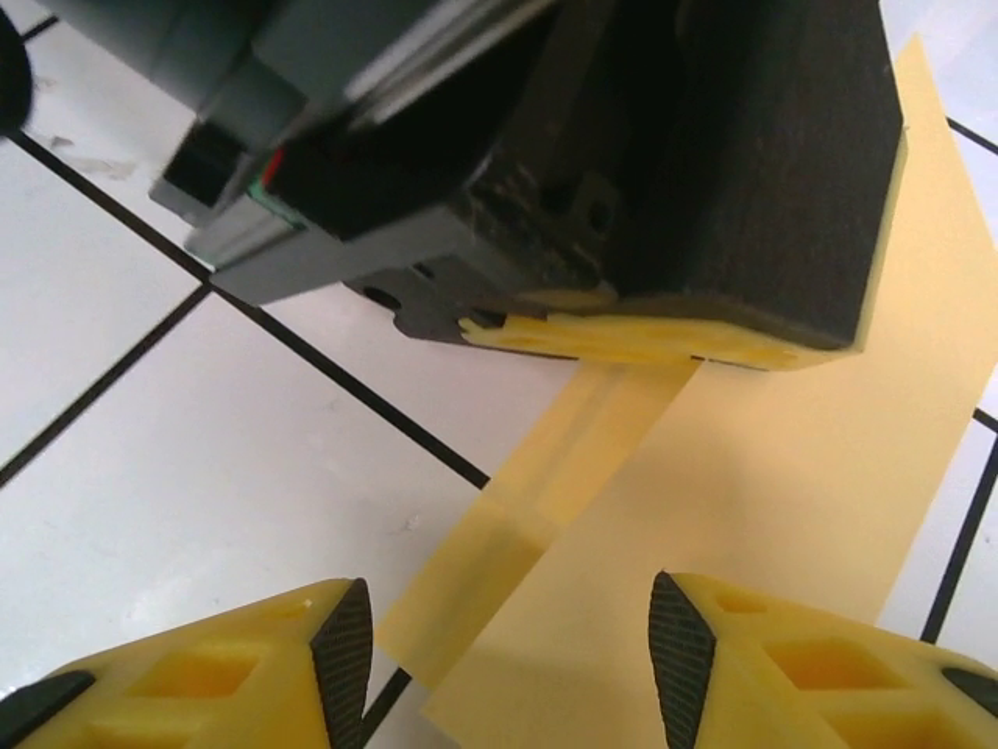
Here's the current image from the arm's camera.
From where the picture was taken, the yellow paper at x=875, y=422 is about 6.6 inches away.
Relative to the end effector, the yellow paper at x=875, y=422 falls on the right.
